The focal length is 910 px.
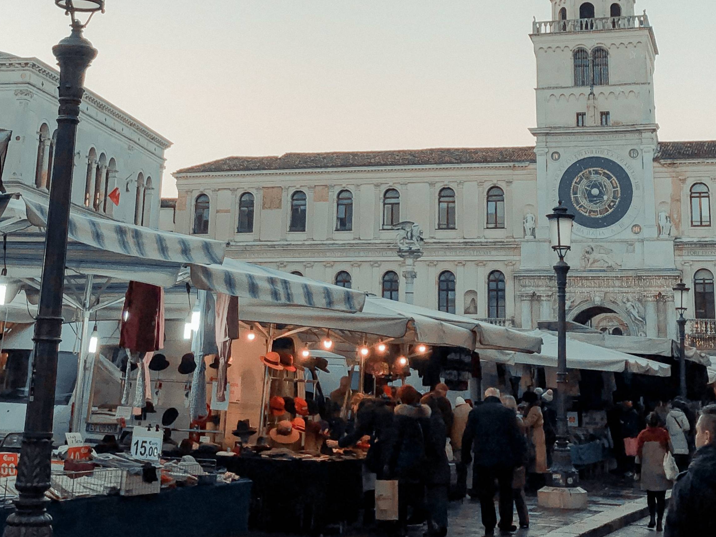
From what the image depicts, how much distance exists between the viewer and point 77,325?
50.6 ft

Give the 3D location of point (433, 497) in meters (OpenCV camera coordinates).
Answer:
(0.73, 2.19, 8.70)

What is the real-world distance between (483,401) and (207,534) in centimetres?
363

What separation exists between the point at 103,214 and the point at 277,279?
2342cm

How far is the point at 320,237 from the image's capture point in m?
46.5

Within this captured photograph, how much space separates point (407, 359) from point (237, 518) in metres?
7.80

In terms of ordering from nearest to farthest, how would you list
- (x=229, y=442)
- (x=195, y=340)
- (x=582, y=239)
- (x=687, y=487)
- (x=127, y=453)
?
(x=687, y=487), (x=127, y=453), (x=195, y=340), (x=229, y=442), (x=582, y=239)

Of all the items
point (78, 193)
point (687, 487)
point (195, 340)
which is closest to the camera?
point (687, 487)

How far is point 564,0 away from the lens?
44.1m

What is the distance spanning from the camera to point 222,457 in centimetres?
867

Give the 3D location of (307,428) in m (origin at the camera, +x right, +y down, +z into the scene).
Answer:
(-0.64, 2.03, 11.58)

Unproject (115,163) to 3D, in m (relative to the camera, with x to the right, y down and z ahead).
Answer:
(-8.48, -3.69, 32.16)

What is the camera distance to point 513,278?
42.9 m

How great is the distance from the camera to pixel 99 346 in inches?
539

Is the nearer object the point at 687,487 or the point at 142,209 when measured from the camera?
the point at 687,487

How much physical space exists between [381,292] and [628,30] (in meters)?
17.2

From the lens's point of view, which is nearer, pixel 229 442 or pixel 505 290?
pixel 229 442

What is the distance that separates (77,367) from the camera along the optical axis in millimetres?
14474

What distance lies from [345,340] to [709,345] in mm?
32239

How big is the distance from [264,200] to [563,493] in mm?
37227

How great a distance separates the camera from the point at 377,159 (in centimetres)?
4633

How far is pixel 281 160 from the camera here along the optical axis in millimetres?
48102
